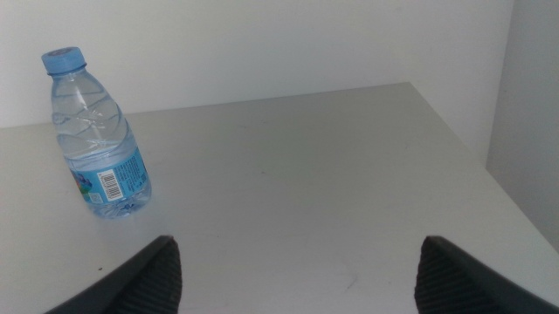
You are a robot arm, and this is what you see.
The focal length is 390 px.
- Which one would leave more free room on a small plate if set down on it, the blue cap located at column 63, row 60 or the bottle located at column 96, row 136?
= the blue cap
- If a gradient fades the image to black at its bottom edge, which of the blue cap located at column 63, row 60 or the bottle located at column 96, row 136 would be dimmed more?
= the bottle
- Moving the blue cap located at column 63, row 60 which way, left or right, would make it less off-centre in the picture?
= right
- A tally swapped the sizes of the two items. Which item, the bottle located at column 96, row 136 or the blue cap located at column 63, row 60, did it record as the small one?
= the bottle
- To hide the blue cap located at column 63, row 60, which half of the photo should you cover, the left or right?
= left
